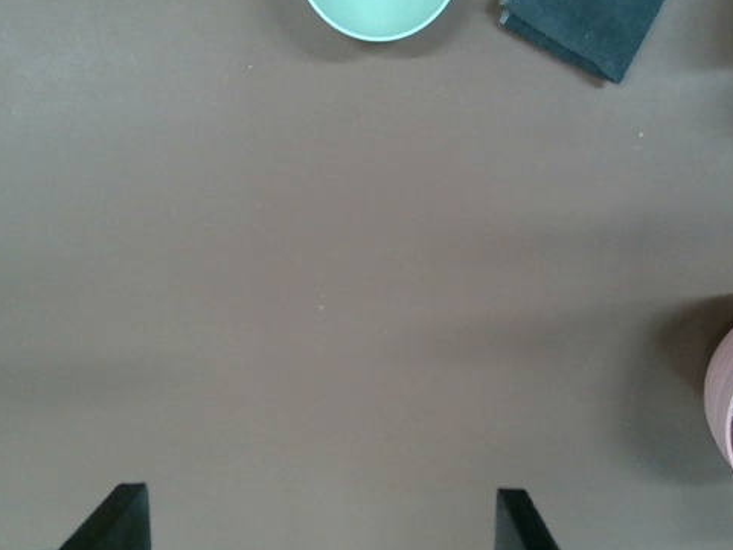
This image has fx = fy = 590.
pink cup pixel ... <724, 386>
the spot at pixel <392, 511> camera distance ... 0.59 metres
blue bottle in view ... False
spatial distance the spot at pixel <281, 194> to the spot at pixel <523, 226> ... 0.21 metres
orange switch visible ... False
